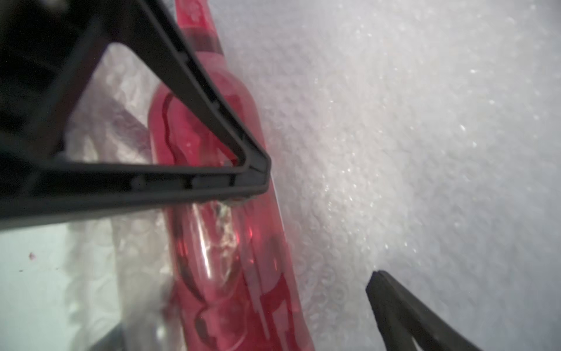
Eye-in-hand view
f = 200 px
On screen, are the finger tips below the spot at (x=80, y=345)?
nope
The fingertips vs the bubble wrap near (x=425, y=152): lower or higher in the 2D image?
lower
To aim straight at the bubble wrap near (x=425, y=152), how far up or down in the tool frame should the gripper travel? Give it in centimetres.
up by 4.4
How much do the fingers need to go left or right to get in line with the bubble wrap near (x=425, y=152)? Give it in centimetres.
right by 9.0
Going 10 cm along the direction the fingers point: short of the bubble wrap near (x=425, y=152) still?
nope
